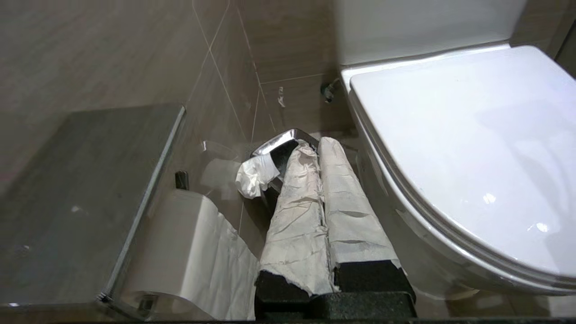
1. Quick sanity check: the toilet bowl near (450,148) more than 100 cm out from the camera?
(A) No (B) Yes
A
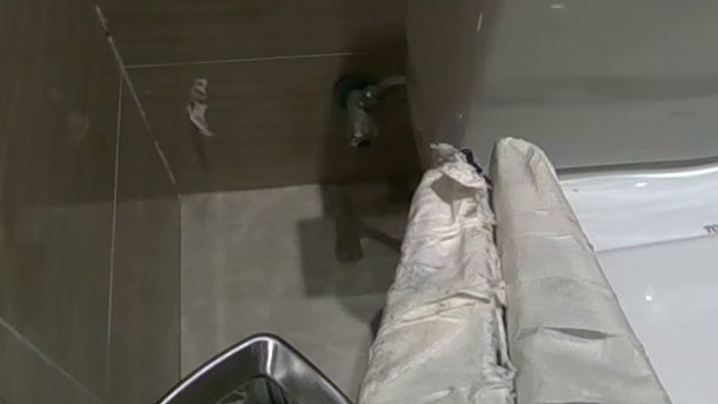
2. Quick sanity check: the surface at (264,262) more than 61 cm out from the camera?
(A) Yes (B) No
A
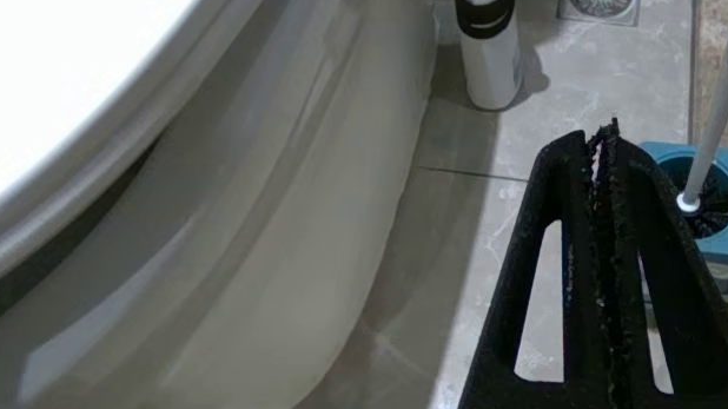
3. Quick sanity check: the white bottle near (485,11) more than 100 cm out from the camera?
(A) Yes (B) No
B
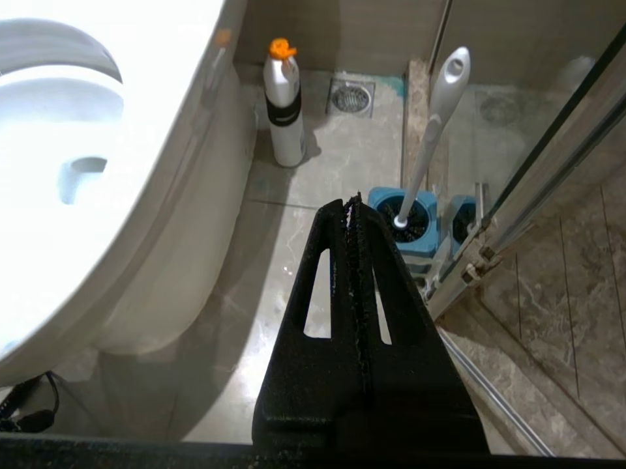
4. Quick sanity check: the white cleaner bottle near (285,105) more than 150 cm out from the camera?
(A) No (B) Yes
A
